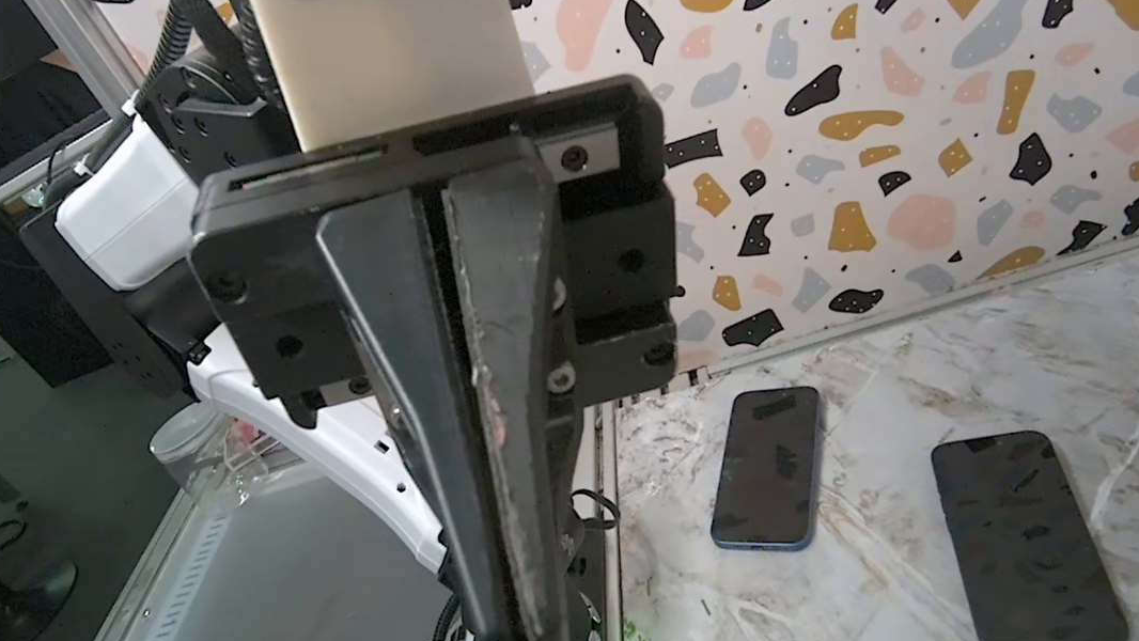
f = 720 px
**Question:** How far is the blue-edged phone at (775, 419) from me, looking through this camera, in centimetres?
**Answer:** 58.7 centimetres

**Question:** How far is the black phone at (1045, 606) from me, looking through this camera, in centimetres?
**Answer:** 40.6 centimetres

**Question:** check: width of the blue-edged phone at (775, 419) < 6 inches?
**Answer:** yes

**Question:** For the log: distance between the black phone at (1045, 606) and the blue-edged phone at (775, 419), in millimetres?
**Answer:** 220 millimetres

